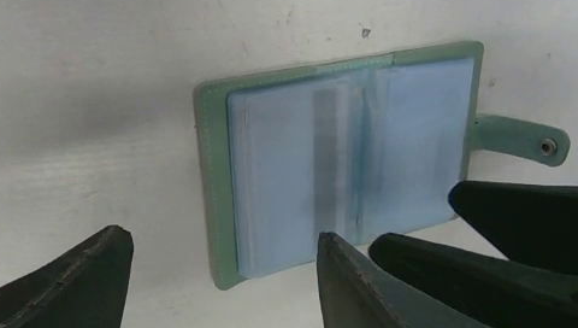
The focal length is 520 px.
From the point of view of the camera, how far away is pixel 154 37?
8.11 inches

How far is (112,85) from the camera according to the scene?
204 millimetres

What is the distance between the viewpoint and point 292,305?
0.954ft

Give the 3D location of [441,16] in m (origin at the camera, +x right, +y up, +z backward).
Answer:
(0.076, 0.074, -0.272)

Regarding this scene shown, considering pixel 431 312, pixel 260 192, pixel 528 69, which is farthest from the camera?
pixel 528 69

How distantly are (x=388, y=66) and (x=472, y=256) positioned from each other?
0.361 ft

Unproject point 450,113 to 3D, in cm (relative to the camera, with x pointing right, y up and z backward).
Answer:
(8.6, 2.7, -29.0)

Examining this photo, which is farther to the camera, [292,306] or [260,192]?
[292,306]

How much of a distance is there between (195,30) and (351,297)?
0.14 m

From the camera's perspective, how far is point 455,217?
0.32 m

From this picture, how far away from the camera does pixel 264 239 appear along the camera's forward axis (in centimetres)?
26.2

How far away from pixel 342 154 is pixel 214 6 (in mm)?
96

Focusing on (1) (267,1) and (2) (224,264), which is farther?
(2) (224,264)

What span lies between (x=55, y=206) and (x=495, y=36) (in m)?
0.24

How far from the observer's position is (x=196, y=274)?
0.834ft

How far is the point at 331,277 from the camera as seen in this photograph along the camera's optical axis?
127mm

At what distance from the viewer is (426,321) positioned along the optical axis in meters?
0.08

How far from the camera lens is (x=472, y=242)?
0.34 metres

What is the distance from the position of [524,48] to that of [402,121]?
0.302 feet

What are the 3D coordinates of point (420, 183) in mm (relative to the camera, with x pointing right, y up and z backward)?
(72, -11, -297)

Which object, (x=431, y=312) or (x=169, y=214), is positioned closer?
(x=431, y=312)

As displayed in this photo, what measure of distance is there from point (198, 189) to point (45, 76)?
0.08m

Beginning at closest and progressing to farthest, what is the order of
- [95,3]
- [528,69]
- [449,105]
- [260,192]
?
[95,3] → [260,192] → [449,105] → [528,69]
